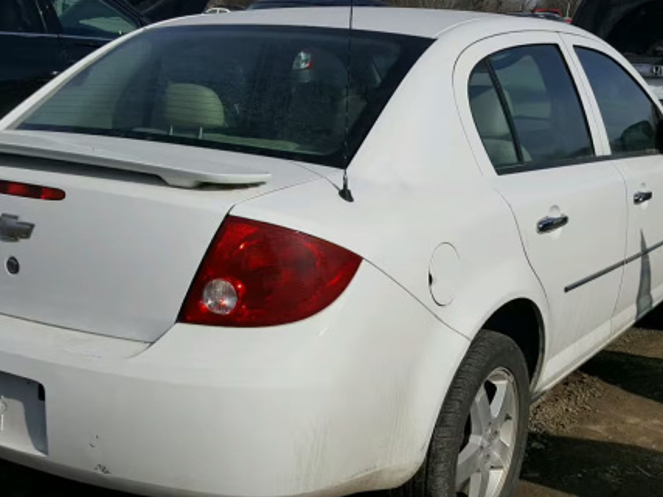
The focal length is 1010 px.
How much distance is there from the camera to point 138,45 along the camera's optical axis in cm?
370

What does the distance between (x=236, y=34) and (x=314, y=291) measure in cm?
141

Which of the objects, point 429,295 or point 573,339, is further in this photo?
point 573,339

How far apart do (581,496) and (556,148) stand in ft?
4.04

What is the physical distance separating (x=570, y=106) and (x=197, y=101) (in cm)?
148

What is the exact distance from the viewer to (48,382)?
8.05 ft

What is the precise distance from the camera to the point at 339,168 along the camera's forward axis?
275 cm

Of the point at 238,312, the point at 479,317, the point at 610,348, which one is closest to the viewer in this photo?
the point at 238,312

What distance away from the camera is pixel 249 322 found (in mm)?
2380

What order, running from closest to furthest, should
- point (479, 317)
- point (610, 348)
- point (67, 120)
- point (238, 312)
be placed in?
point (238, 312), point (479, 317), point (67, 120), point (610, 348)

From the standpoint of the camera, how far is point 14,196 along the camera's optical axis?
2.64 metres

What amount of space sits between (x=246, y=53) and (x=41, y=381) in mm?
1388

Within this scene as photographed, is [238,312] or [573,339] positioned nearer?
[238,312]

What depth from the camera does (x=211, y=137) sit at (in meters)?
3.04

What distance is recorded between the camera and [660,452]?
12.7 feet

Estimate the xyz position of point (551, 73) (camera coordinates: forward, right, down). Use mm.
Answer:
(3824, 826, -654)

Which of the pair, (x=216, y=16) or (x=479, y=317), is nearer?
(x=479, y=317)

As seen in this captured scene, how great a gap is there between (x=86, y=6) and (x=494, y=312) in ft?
17.5

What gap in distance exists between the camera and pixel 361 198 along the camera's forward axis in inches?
103

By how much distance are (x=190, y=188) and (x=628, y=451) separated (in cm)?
225

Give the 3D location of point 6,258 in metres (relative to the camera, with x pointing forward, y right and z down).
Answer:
(2.65, -0.86, 0.03)

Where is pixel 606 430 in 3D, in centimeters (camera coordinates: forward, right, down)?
(407, 111, 74)

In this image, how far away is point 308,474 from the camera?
2.43m
